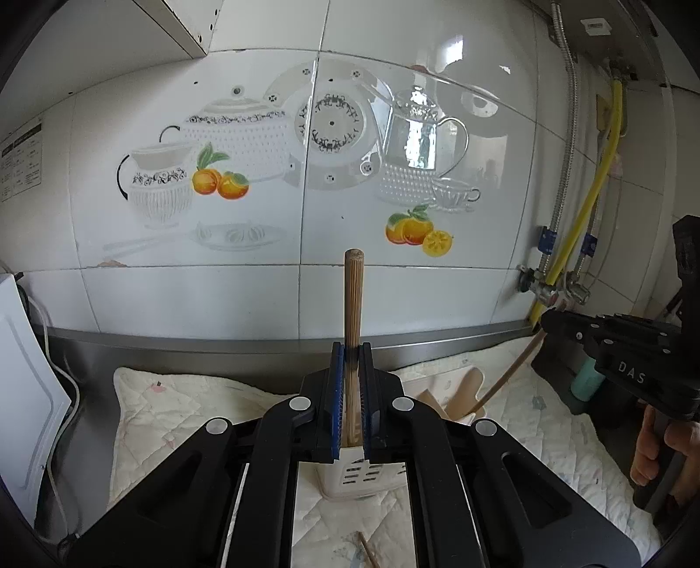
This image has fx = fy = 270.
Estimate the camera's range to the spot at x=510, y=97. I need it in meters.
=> 0.269 meters
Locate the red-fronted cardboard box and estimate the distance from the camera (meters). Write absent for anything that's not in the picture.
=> absent
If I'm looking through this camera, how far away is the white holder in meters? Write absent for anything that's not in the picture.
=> 0.217 meters
